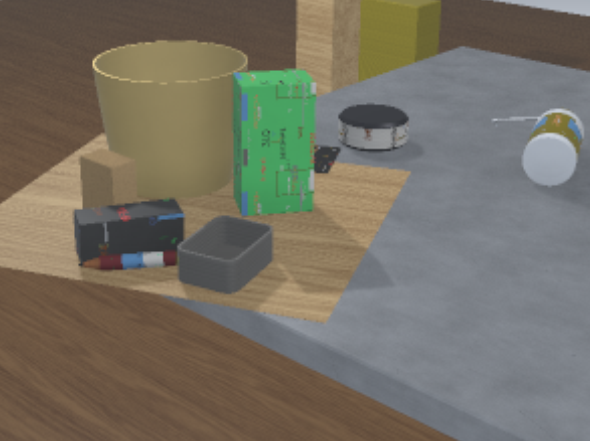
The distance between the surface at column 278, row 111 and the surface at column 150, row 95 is 0.133 metres.
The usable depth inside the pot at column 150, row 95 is 0.129 metres.
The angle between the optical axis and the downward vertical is 66 deg.
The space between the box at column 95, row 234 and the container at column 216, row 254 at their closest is 0.020 metres.
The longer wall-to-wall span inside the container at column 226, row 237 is 0.081 metres.
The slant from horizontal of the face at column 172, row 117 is 83 deg.
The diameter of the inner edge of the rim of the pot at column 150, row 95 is 0.163 metres.
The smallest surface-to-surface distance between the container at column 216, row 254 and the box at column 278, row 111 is 0.070 metres.
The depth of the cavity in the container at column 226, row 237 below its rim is 0.029 metres.
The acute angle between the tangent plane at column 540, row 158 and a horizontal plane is 90 deg.
